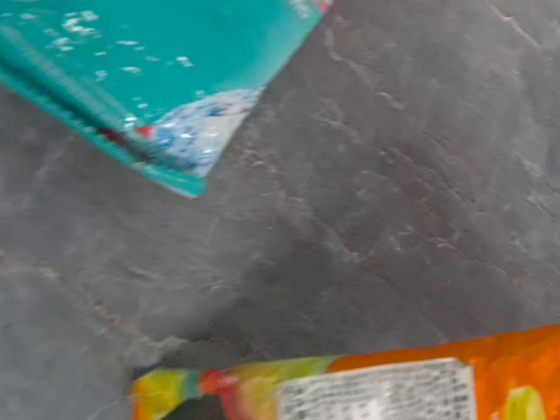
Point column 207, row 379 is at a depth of 7 in.
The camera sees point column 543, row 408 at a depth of 5 in.
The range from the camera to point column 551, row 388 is 5 in.
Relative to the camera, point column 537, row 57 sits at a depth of 11 in.
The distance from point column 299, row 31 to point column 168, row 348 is 4 in.
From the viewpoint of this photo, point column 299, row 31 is 8 in away.
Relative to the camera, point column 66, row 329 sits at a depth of 8 in.
